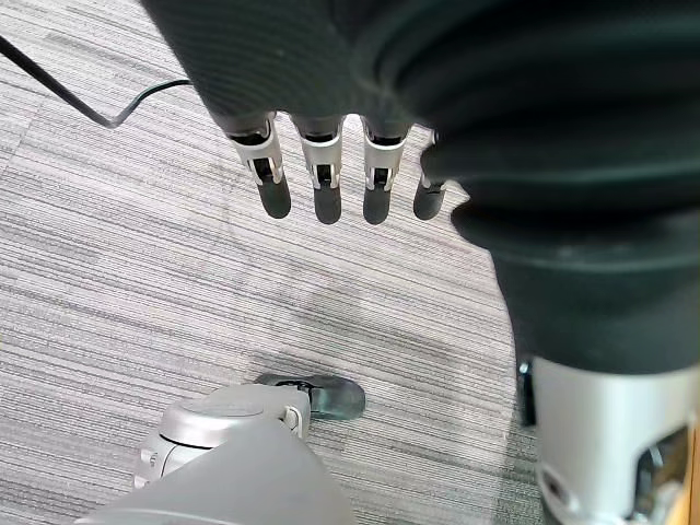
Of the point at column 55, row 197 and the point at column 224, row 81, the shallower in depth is the point at column 224, row 81.
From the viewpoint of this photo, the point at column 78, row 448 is 45.9 centimetres away.
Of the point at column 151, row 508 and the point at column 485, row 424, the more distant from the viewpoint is the point at column 485, row 424.
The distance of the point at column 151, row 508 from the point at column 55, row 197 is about 62.5 centimetres.
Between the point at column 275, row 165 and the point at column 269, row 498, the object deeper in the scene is the point at column 275, row 165.
